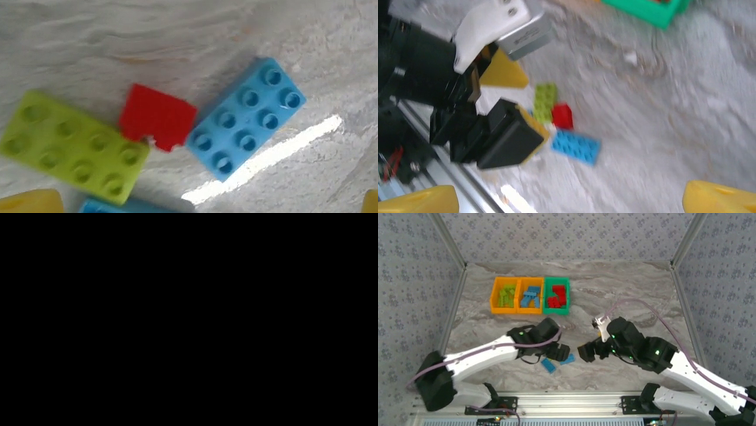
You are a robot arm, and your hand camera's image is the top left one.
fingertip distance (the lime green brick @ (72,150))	9.1 cm
